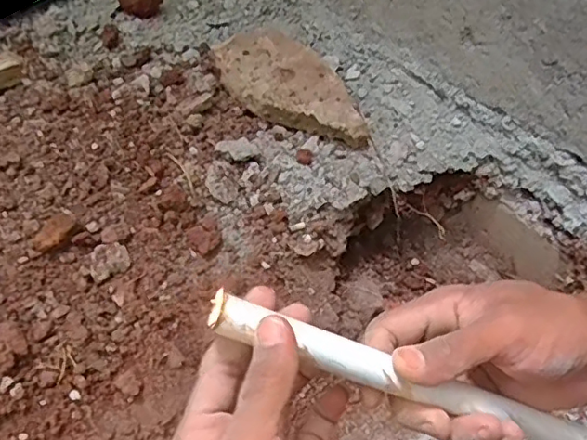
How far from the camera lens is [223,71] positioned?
883 mm

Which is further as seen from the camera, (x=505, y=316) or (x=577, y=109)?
(x=577, y=109)

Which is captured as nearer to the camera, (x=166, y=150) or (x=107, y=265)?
(x=107, y=265)

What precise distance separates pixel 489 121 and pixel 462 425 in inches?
23.55

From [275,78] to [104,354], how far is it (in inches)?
18.46

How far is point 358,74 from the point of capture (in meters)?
0.923

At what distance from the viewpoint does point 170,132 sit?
0.808 meters

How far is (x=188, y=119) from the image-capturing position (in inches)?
32.30

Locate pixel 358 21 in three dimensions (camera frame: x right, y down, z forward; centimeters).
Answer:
(10.7, -32.9, 93.3)

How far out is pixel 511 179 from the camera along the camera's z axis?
811mm

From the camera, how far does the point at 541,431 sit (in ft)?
1.104

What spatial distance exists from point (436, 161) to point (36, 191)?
54.2cm

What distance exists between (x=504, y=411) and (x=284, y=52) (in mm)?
698

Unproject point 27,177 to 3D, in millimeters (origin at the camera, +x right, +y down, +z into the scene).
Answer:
(-324, -51, 684)

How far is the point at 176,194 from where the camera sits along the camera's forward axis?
0.748 metres

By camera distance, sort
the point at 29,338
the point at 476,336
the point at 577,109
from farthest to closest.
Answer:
1. the point at 577,109
2. the point at 29,338
3. the point at 476,336

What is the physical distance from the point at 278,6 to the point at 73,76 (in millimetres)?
381

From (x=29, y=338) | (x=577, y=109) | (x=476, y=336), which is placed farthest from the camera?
(x=577, y=109)

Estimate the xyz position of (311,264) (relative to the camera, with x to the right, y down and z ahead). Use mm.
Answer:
(25, 61, 773)

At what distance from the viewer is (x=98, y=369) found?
635 mm

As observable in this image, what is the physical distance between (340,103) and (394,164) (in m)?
0.121

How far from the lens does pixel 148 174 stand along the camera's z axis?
76.9 centimetres

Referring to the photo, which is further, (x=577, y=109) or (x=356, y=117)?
(x=356, y=117)
